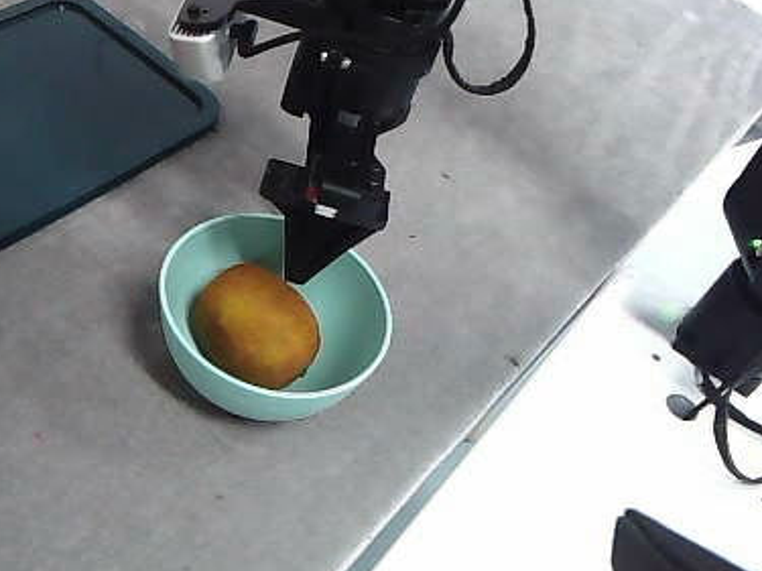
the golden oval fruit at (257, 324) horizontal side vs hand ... Left
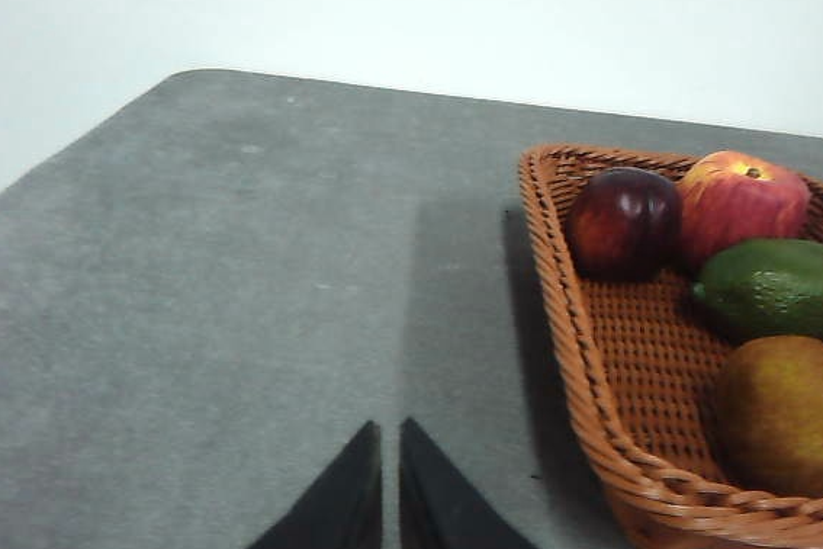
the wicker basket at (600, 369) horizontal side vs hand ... Right
